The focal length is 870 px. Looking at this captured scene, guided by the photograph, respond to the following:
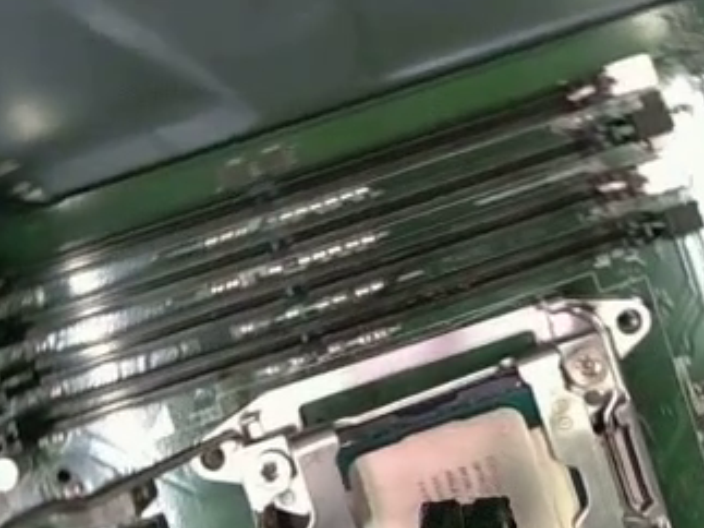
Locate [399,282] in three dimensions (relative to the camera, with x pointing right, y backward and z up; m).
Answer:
(0.011, -0.187, -0.004)

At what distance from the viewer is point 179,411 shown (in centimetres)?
19.3

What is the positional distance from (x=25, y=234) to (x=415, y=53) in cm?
9.4

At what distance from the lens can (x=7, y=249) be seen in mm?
192

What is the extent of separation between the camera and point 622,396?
0.183 metres

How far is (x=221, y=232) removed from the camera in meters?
0.189

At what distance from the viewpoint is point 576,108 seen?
0.180 meters

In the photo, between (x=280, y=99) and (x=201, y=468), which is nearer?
(x=280, y=99)

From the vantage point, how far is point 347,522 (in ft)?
0.595

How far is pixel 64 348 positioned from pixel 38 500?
0.112 ft

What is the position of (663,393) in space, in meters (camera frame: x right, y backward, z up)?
(0.069, -0.188, -0.028)

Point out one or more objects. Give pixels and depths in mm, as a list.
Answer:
- metal-framed socket [593,415]: 184 mm
- cpu [419,478]: 183 mm

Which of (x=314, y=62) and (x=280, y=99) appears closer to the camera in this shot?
(x=314, y=62)

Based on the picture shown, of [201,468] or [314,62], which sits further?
[201,468]

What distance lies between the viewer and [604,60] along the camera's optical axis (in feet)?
0.597

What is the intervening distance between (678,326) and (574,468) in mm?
39

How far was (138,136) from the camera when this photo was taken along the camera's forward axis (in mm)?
164

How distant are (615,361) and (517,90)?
2.43 inches
